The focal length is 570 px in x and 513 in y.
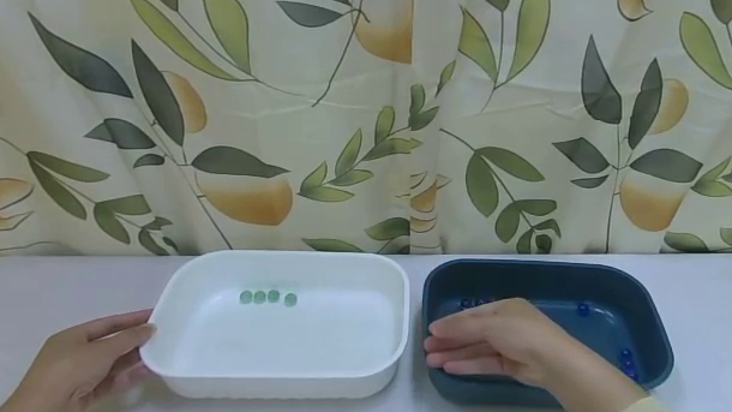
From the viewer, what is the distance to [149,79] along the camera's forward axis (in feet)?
1.93

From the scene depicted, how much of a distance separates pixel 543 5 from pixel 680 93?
198 millimetres

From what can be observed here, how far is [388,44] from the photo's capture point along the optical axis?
56.3 centimetres

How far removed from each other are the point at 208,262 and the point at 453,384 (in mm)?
299

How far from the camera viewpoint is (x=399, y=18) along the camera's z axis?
548 millimetres

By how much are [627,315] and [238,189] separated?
45.5 cm

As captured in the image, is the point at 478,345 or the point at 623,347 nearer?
the point at 478,345

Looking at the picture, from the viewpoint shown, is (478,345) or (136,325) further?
(136,325)

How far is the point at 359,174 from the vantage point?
65.9 cm

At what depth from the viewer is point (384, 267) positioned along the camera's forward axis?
2.232 ft

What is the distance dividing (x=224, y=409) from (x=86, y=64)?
0.39 meters

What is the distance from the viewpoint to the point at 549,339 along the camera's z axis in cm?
43.5

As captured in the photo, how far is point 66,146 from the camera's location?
610mm

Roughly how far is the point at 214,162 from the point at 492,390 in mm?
386

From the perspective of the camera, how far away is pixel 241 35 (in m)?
0.52

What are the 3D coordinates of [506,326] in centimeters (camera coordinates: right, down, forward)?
(11.3, 10.7, 46.5)

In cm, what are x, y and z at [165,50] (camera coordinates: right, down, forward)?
(-18.3, -16.0, 55.1)

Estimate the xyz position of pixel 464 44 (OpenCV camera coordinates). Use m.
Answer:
(0.095, -0.175, 0.539)

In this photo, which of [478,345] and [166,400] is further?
[166,400]

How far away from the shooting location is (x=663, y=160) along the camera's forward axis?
0.64m

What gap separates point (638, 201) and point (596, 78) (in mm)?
225
